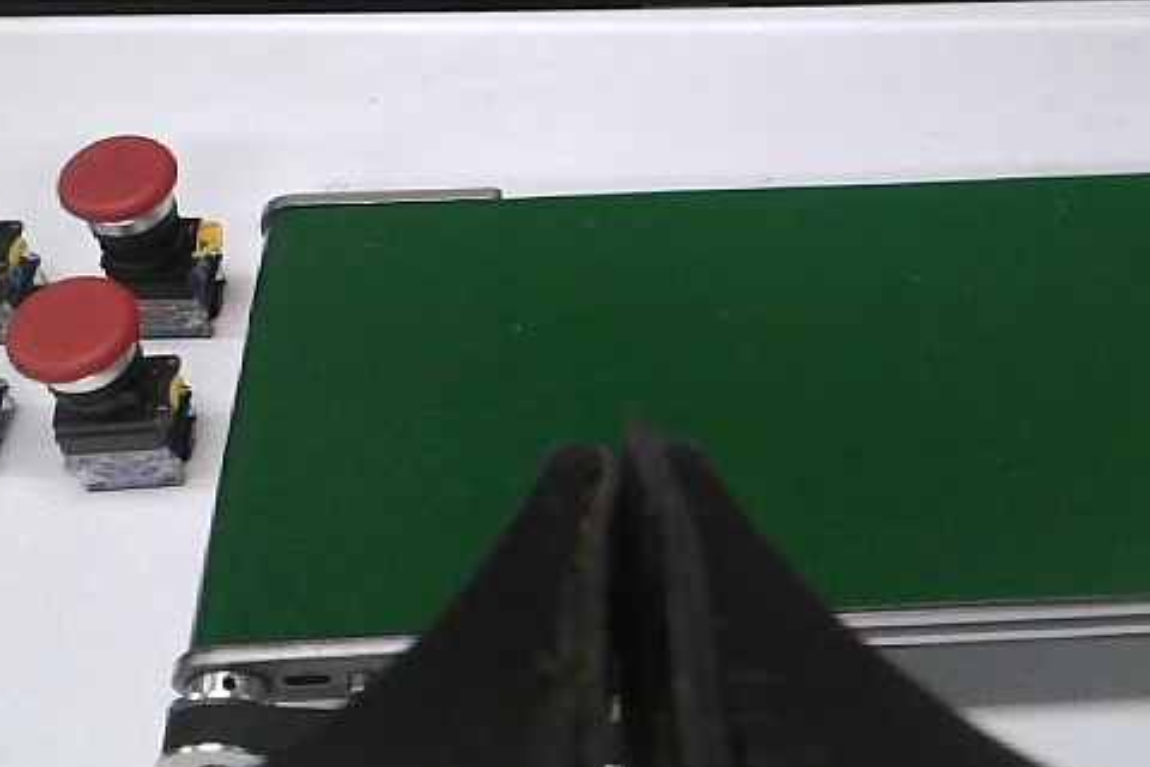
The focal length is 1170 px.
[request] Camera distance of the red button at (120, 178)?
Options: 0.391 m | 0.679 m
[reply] 0.391 m
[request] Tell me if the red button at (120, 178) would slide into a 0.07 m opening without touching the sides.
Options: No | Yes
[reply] Yes
